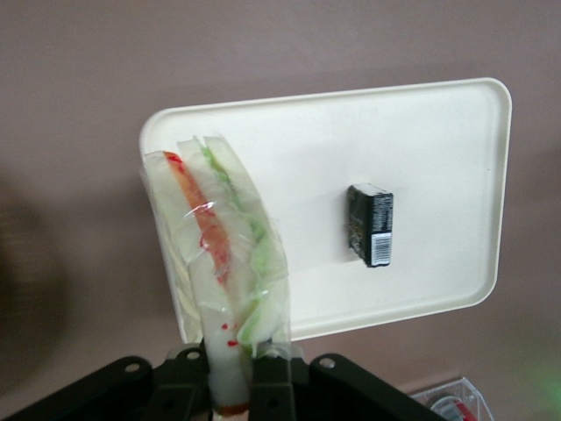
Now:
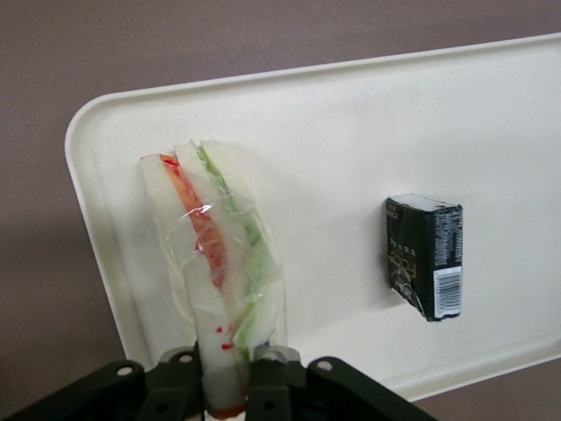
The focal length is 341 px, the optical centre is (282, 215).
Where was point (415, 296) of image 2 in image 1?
[362, 251]
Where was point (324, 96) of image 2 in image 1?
[311, 114]
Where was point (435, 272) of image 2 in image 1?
[372, 235]
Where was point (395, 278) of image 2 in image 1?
[352, 240]
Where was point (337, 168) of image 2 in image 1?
[317, 163]
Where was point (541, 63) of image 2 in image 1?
[466, 98]
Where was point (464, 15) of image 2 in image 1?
[412, 62]
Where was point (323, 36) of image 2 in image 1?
[312, 73]
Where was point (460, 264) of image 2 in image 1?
[390, 231]
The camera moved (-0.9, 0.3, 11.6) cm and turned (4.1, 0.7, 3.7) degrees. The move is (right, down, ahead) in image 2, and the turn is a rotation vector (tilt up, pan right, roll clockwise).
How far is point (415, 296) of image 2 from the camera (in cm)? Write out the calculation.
Match in image 1: (362, 251)
Lens distortion: small
Without the rotation = (362, 251) rotated by (-4.1, -0.7, -3.7) degrees = (361, 271)
Disparity in x = 361 - 415 = -54 px
Pixels from centre = 361 - 282 = 79 px
Depth = (focal length · move right - pixels from centre · move ahead) / disparity = (341 · (-0.9) - 79 · 11.6) / (-54) = (-306.9 - 916.4) / (-54) = -1223.3 / (-54) = 22.7 cm
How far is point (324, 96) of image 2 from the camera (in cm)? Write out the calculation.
Match in image 1: (311, 114)
Lens distortion: small
Without the rotation = (311, 114) rotated by (-4.1, -0.7, -3.7) degrees = (301, 139)
Disparity in y = 139 - 96 = 43 px
Pixels from centre = 139 - 215 = -76 px
Depth = (focal length · move down - pixels from centre · move ahead) / disparity = (341 · 0.3 - (-76) · 11.6) / 43 = (102.3 - (-881.6)) / 43 = 983.9 / 43 = 22.9 cm
